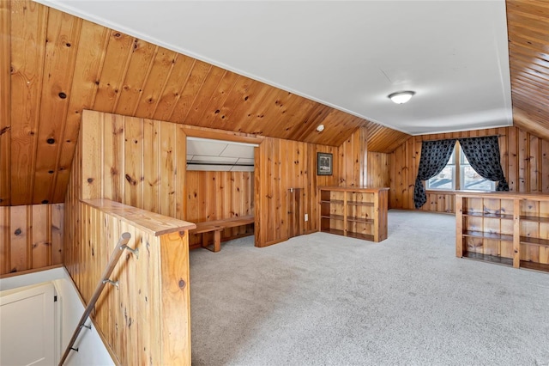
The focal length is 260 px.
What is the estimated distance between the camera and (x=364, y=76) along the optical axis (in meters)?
2.93

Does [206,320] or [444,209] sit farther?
[444,209]

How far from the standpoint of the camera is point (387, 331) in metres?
1.96

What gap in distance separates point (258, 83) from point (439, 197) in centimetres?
670

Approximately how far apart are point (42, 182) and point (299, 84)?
319 centimetres

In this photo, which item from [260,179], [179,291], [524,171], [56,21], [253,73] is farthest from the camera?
[524,171]

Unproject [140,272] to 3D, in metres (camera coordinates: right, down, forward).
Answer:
(-0.73, 0.48, 1.40)

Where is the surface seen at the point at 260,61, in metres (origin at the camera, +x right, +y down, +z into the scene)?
(-0.14, -1.18, 2.52)

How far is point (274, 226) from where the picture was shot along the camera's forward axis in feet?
14.6

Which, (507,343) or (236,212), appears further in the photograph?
(236,212)

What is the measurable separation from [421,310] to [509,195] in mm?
2226

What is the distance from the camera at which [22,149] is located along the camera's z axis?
8.13 ft

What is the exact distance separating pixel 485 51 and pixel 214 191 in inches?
151

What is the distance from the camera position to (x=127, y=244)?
149 centimetres

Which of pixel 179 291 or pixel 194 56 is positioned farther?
pixel 194 56

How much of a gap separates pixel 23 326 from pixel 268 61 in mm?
4916

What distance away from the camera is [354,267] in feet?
10.9

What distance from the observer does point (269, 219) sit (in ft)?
14.4

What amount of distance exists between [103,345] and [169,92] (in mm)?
2292

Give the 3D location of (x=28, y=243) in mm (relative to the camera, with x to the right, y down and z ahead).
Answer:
(-3004, 739, 3174)

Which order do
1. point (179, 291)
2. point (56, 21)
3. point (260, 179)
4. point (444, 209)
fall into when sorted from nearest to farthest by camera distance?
1. point (179, 291)
2. point (56, 21)
3. point (260, 179)
4. point (444, 209)

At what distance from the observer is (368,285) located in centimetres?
278

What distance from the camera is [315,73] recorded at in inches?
111
